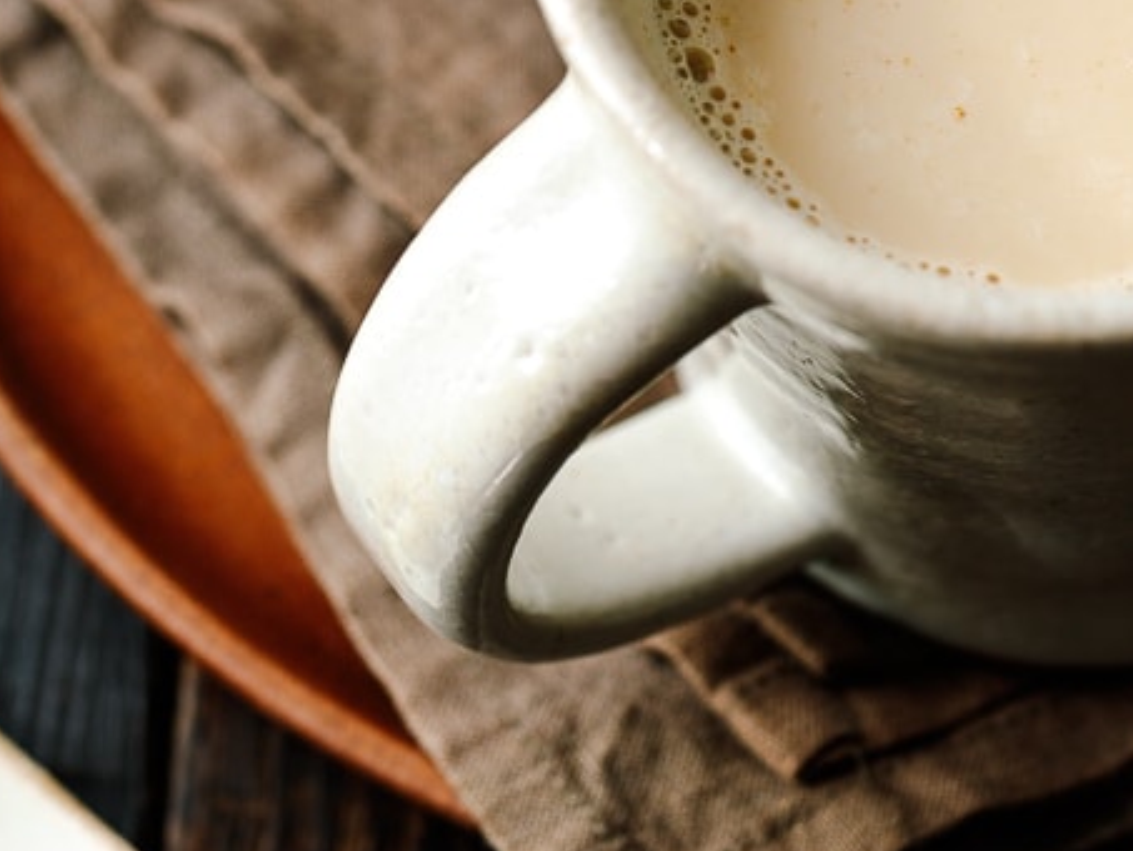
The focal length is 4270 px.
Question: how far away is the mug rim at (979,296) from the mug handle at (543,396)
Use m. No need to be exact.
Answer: 0.04 meters

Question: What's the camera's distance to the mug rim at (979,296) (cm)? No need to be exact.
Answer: 32 centimeters

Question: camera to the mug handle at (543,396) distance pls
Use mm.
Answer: 328 millimeters

